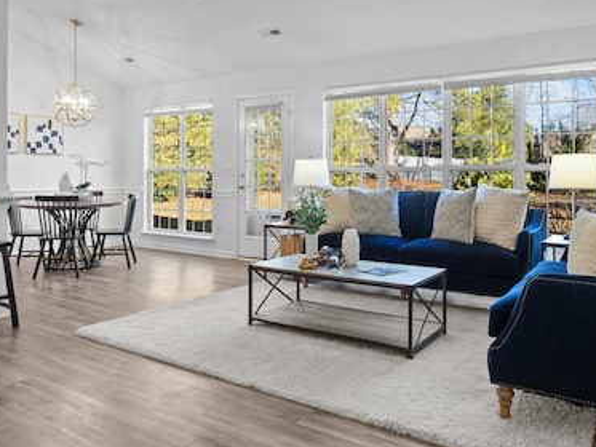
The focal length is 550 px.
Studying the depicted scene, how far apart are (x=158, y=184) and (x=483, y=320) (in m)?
5.78

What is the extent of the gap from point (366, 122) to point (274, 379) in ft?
13.4

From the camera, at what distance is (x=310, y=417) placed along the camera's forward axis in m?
2.58

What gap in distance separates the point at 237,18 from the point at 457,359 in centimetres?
421

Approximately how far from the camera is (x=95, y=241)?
22.2 feet

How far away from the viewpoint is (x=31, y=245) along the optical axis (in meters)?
7.68

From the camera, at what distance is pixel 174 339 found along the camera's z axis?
3.69 meters

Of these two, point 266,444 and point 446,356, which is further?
point 446,356

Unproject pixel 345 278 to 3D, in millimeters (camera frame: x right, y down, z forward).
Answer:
(306, 346, 3542)

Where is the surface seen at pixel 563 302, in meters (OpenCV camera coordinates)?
(1.08, 0.32, 2.26)

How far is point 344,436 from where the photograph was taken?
240 centimetres

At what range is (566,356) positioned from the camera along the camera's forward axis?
2292 millimetres

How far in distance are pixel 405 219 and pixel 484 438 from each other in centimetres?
319

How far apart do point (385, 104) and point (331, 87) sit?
73 centimetres

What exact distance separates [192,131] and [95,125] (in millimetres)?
1557

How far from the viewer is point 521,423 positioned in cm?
244

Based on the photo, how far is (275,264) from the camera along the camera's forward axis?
397cm

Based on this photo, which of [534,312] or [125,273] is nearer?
[534,312]

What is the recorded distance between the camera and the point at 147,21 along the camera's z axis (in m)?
6.20

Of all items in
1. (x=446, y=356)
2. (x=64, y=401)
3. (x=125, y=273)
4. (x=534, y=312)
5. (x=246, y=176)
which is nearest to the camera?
(x=534, y=312)

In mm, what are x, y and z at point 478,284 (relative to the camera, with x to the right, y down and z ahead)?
(1445, 487, 4442)

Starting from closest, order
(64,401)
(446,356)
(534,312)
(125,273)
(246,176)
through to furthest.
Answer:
(534,312) < (64,401) < (446,356) < (125,273) < (246,176)

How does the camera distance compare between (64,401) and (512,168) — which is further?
(512,168)
